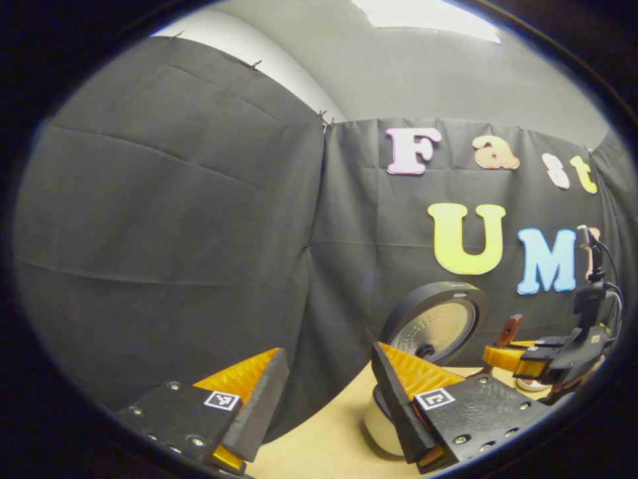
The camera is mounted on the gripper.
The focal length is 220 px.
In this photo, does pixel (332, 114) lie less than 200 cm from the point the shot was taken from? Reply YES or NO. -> NO
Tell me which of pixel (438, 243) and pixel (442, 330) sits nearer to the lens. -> It looks like pixel (442, 330) is nearer.
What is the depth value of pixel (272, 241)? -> Approximately 86.8 cm.
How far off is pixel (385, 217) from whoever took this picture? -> Close to 93.4 cm.
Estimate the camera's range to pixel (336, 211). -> Approximately 104.1 cm.
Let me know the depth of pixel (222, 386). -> The depth is 8.2 cm.
